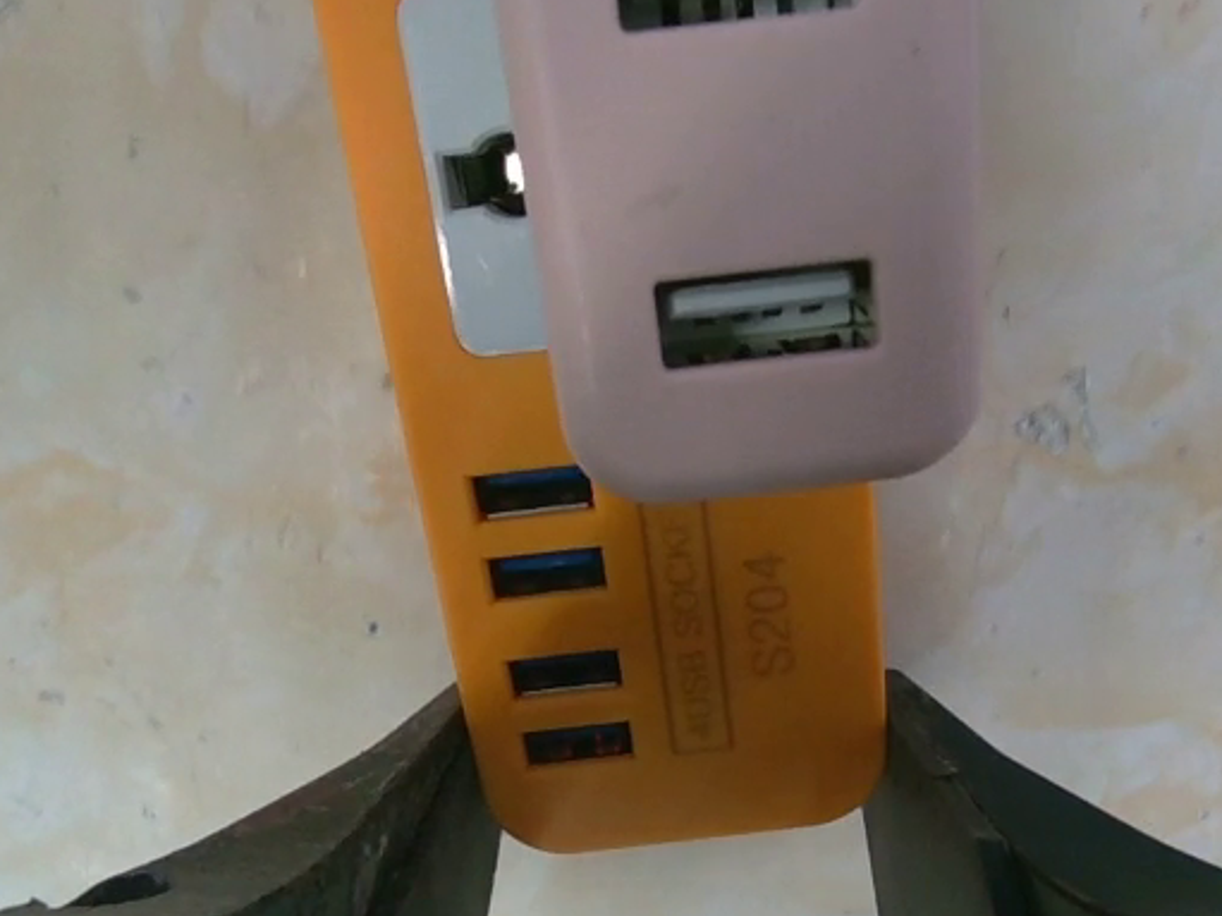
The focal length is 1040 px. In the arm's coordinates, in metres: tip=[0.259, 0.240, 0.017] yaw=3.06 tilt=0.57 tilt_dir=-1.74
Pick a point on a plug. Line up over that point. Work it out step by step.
Plug: pixel (744, 94)
Spot straight below the gripper: (693, 685)
Error right in the picture ≈ 0.000 m
Error up in the picture ≈ 0.072 m
Picture right, in the arm's axes = (cos(yaw), sin(yaw)) = (cos(3.06), sin(3.06)) = (-0.997, 0.082)
Picture up, in the arm's axes = (-sin(yaw), cos(yaw)) = (-0.082, -0.997)
Move = error right × picture right + error up × picture up = 0.000 × (-0.997, 0.082) + 0.072 × (-0.082, -0.997) = (-0.006, -0.072) m
Target = tip + move = (0.259, 0.240) + (-0.006, -0.072) = (0.253, 0.168) m
Distance to move = √((-0.006)² + (-0.072)²) = 0.072 m
Lined up before moving (within 0.02 m)? 0.072 ≥ 0.02, so no
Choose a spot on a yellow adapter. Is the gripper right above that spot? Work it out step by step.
Yellow adapter: pixel (658, 630)
Spot straight below the gripper: (693, 685)
Error right in the picture ≈ -0.006 m
Error up in the picture ≈ 0.021 m
Picture right, in the arm's axes = (cos(yaw), sin(yaw)) = (cos(3.06), sin(3.06)) = (-0.997, 0.082)
Picture up, in the arm's axes = (-sin(yaw), cos(yaw)) = (-0.082, -0.997)
Move = error right × picture right + error up × picture up = -0.006 × (-0.997, 0.082) + 0.021 × (-0.082, -0.997) = (0.004, -0.021) m
Target = tip + move = (0.259, 0.240) + (0.004, -0.021) = (0.263, 0.219) m
Distance to move = √(0.004² + (-0.021)²) = 0.021 m
Lined up (within 0.02 m)? 0.021 ≥ 0.02, so no
